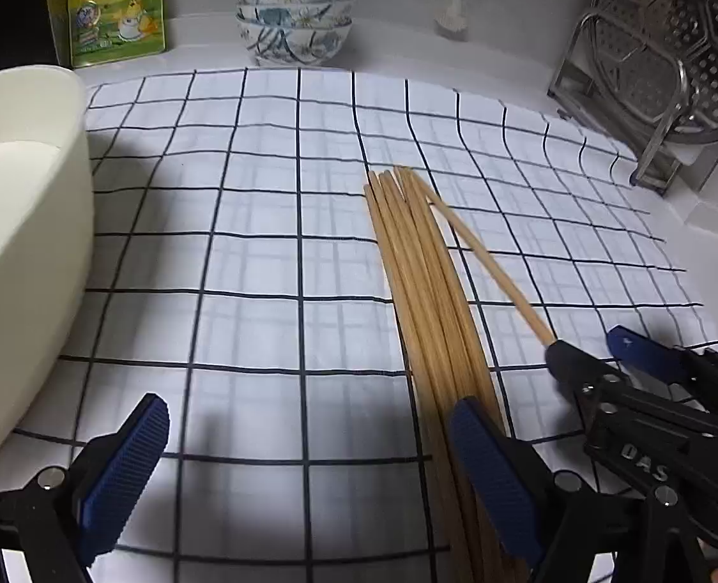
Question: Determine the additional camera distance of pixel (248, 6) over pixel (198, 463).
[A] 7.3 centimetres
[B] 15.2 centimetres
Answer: [B]

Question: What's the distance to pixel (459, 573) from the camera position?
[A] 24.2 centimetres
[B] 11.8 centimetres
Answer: [B]

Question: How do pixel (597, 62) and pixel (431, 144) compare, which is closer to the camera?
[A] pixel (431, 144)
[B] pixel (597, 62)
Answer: [A]

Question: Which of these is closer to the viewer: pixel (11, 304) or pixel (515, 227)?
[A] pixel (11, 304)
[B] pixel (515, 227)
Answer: [A]

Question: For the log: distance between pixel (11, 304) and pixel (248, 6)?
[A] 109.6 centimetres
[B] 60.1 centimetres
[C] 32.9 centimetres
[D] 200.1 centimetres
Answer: [C]

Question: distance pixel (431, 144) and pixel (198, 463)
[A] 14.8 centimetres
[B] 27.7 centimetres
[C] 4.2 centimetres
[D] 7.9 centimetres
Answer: [B]

